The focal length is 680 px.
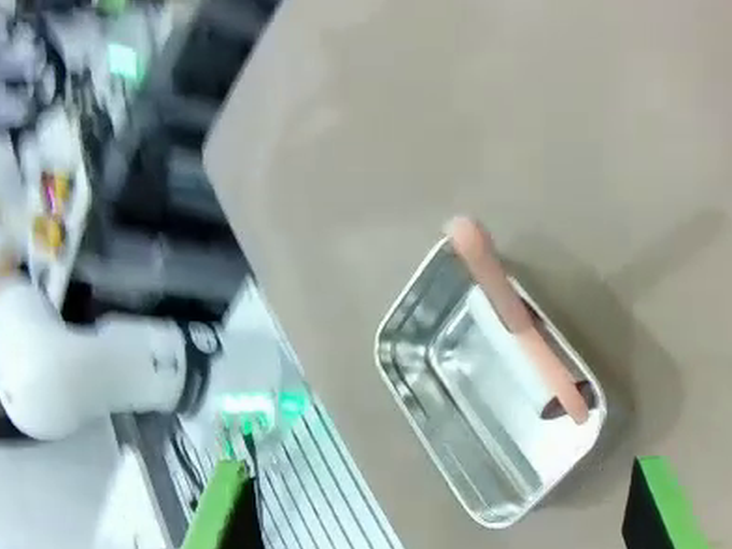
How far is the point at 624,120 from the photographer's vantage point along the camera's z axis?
0.440 metres

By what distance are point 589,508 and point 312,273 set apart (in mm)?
372

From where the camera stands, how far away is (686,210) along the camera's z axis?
0.396 m

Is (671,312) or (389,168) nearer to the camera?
(671,312)

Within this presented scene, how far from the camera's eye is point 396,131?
0.620 m

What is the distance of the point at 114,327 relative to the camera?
80.7 centimetres

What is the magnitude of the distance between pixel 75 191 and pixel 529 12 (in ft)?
5.780

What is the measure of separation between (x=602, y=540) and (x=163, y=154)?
1.784 m

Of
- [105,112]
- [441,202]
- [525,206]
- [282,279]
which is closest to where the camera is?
[525,206]

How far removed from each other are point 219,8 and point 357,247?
1.335m

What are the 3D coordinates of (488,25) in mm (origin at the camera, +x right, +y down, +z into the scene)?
(102, -219, 556)

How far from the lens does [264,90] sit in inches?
32.67

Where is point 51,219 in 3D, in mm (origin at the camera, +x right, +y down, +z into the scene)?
(-998, -178, 1978)

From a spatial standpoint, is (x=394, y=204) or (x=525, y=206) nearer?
(x=525, y=206)

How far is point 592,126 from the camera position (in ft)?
1.507

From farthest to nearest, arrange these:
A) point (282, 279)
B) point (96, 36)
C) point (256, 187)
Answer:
point (96, 36), point (256, 187), point (282, 279)

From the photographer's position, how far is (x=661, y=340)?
394 mm

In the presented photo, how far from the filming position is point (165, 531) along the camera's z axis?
1.106 m

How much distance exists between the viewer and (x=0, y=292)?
0.779 meters

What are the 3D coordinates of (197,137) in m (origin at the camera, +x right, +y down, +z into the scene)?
(-0.510, -0.408, 1.957)

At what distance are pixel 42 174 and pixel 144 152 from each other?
47.5 centimetres

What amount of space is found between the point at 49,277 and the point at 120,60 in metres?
0.737

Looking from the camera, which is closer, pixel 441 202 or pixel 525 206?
pixel 525 206
